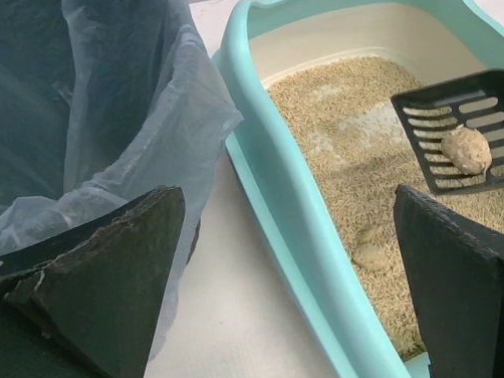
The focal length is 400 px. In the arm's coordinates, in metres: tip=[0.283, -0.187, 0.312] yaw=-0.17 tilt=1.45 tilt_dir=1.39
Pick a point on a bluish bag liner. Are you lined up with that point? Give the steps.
Bluish bag liner: at (98, 103)
Going straight down, the gripper lands at: (258, 321)
Offset right in the image ≈ -0.144 m
Offset up in the image ≈ 0.137 m
Image right, in the arm's axes = (cos(yaw), sin(yaw)) = (cos(-0.17), sin(-0.17)) = (0.986, -0.169)
Image up, in the arm's axes = (-sin(yaw), cos(yaw)) = (0.169, 0.986)
Move = offset right * image right + offset up * image up = -0.144 * (0.986, -0.169) + 0.137 * (0.169, 0.986) = (-0.119, 0.159) m
New position = tip + move = (0.283, -0.187) + (-0.119, 0.159) = (0.164, -0.028) m
Distance to move = sqrt((-0.119)^2 + 0.159^2) = 0.199 m
Lined up (within 0.02 m)? 0.199 >= 0.02, so no
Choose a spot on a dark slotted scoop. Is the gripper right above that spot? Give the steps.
Dark slotted scoop: at (491, 102)
Going straight down, the gripper lands at: (258, 321)
Offset right in the image ≈ 0.185 m
Offset up in the image ≈ 0.151 m
Image right, in the arm's axes = (cos(yaw), sin(yaw)) = (cos(-0.17), sin(-0.17)) = (0.986, -0.169)
Image up, in the arm's axes = (-sin(yaw), cos(yaw)) = (0.169, 0.986)
Move = offset right * image right + offset up * image up = 0.185 * (0.986, -0.169) + 0.151 * (0.169, 0.986) = (0.208, 0.118) m
New position = tip + move = (0.283, -0.187) + (0.208, 0.118) = (0.491, -0.069) m
Distance to move = sqrt(0.208^2 + 0.118^2) = 0.239 m
Lined up (within 0.02 m)? 0.239 >= 0.02, so no
